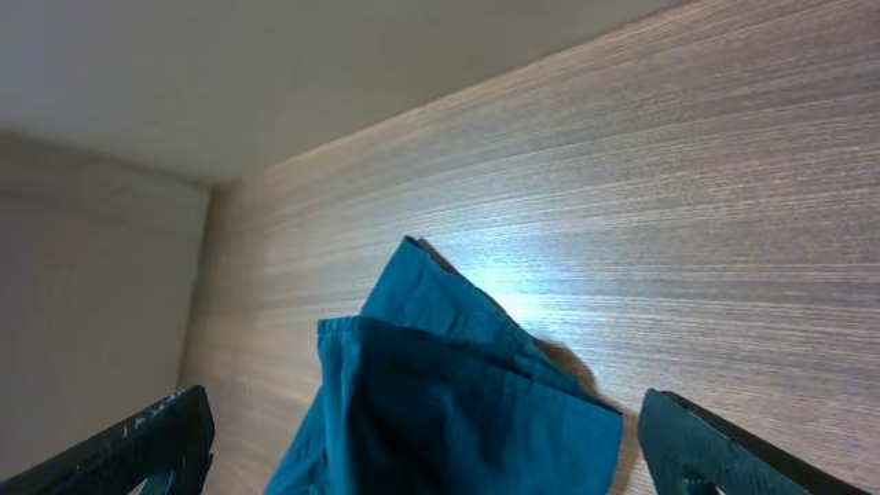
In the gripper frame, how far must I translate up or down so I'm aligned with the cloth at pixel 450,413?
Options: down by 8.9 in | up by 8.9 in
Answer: down by 8.9 in
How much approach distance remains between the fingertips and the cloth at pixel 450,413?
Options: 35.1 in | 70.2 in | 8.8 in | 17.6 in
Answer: 8.8 in
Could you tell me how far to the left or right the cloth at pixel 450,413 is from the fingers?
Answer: Right by 0.4 in
